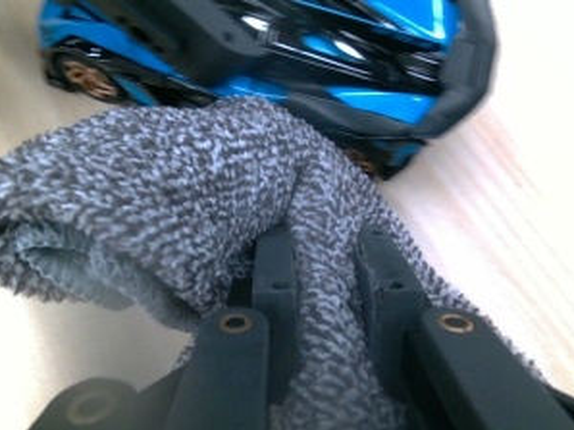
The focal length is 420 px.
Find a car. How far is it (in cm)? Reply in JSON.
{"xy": [328, 58], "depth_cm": 11.9}
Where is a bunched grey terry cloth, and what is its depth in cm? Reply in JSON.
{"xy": [155, 203], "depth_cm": 6.5}
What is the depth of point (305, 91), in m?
0.118
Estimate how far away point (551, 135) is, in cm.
14.7
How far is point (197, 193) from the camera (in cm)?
6.8
